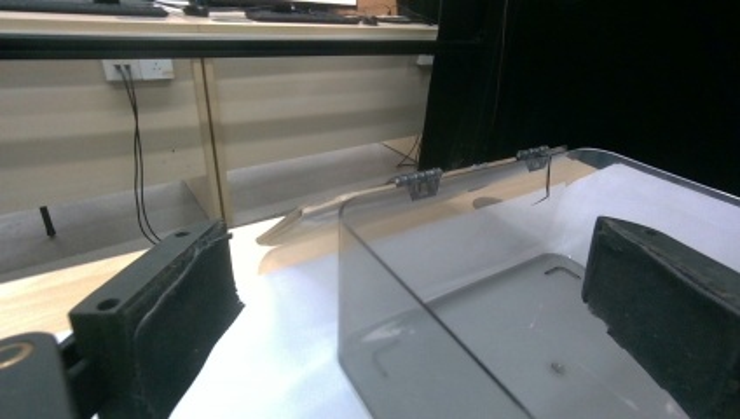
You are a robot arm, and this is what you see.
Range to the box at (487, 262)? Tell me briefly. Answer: 0.295 m or so.
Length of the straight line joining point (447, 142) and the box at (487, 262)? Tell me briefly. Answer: 1.227 m
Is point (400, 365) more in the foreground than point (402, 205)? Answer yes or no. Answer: yes
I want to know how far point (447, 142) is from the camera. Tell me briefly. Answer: Around 1.466 m.
